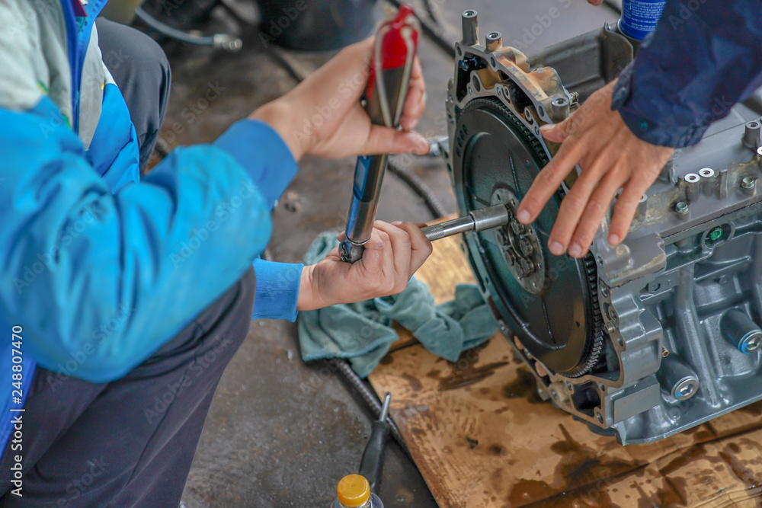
Find the depth of point (443, 359). (Unit: meters) Leave out the unit.
1.321
Find the depth of the teal cloth rag. (Unit: meters) Leave out the unit.
1.366
Find the depth of point (190, 175). (Unit: meters) Leave out the unit.
0.774
Find the depth of point (225, 336). (Unit: meters) Leave out the unit.
0.982
Find the depth of point (26, 142). (Unit: meters) Leave out the unit.
0.744
